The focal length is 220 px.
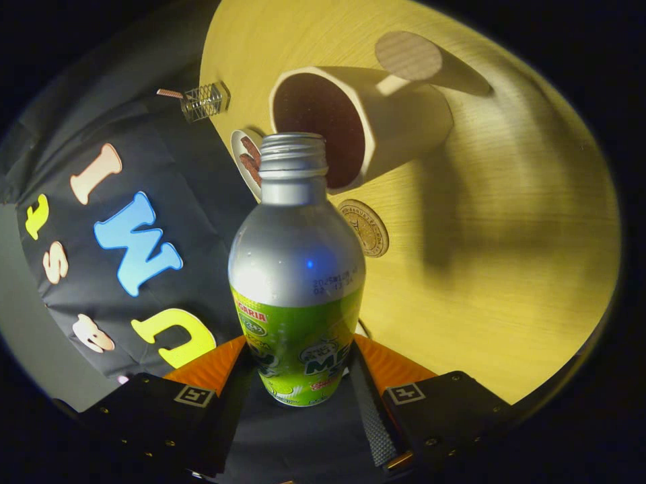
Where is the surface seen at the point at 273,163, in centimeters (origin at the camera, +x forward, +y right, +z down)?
(8.1, -1.9, -3.6)

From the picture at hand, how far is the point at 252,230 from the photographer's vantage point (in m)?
0.09

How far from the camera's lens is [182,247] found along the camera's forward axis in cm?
64.1

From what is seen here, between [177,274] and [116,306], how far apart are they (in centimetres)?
34.2

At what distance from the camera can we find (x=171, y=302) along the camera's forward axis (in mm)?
628

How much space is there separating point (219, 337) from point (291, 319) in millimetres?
818

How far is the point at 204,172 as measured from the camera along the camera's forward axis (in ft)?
2.13

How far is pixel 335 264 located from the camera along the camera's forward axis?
0.08m

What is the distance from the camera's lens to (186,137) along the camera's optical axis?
605 mm

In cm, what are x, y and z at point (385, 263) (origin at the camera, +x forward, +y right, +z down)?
(36.4, 10.7, 4.0)

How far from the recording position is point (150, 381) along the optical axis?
5.6 cm

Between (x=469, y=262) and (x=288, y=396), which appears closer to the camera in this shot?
(x=288, y=396)

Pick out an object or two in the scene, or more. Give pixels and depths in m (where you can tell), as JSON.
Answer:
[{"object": "silver bottle", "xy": [296, 269], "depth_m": 0.079}, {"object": "table", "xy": [503, 235]}, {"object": "coaster", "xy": [363, 227], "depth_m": 0.344}, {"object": "cup", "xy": [358, 121]}]

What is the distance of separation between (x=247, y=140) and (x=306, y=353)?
1.511 feet

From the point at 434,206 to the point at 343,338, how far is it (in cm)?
19.1

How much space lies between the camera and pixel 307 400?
12.1 cm

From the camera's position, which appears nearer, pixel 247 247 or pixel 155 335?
pixel 247 247
